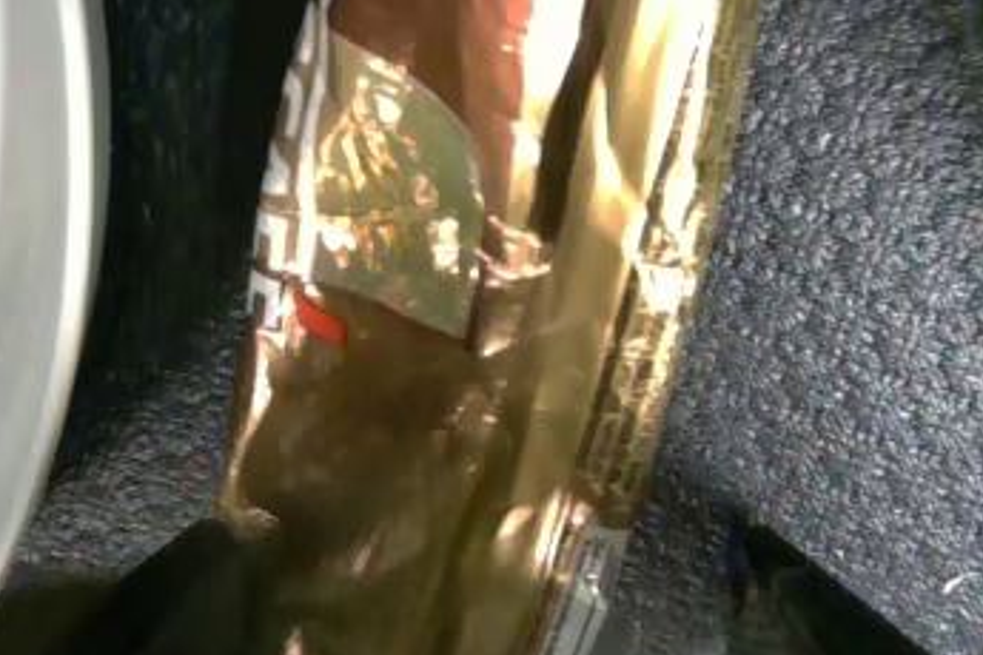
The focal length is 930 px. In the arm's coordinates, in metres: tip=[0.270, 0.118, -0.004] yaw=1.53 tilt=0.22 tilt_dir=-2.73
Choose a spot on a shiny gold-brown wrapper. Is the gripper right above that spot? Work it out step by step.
Shiny gold-brown wrapper: at (514, 95)
Spot straight below the gripper: (474, 572)
Offset right in the image: about 0.004 m
Offset up in the image: about 0.049 m
Image right, in the arm's axes = (cos(yaw), sin(yaw)) = (cos(1.53), sin(1.53)) = (0.041, 0.999)
Image up, in the arm's axes = (-sin(yaw), cos(yaw)) = (-0.999, 0.041)
Move = offset right * image right + offset up * image up = 0.004 * (0.041, 0.999) + 0.049 * (-0.999, 0.041) = (-0.049, 0.006) m
New position = tip + move = (0.270, 0.118) + (-0.049, 0.006) = (0.221, 0.124) m
Distance to move = sqrt((-0.049)^2 + 0.006^2) = 0.049 m
Lined up (within 0.02 m)? 0.049 >= 0.02, so no
